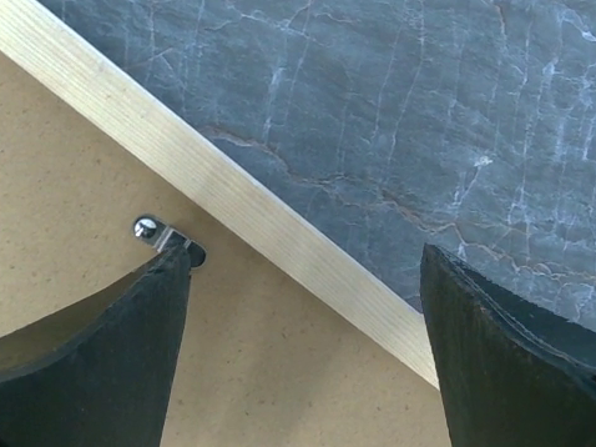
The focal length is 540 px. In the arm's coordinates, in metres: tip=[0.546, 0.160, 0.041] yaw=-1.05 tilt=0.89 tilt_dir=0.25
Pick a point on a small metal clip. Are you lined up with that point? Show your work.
Small metal clip: at (153, 232)
Going straight down, the gripper lands at: (292, 251)
Error right in the image ≈ -0.040 m
Error up in the image ≈ 0.005 m
Image right, in the arm's axes = (cos(yaw), sin(yaw)) = (cos(-1.05), sin(-1.05)) = (0.498, -0.867)
Image up, in the arm's axes = (-sin(yaw), cos(yaw)) = (0.867, 0.498)
Move = error right * image right + error up * image up = -0.040 * (0.498, -0.867) + 0.005 * (0.867, 0.498) = (-0.016, 0.037) m
Target = tip + move = (0.546, 0.160) + (-0.016, 0.037) = (0.530, 0.197) m
Length of the move = sqrt((-0.016)^2 + 0.037^2) = 0.040 m
Lined up (within 0.02 m)? 0.040 >= 0.02, so no
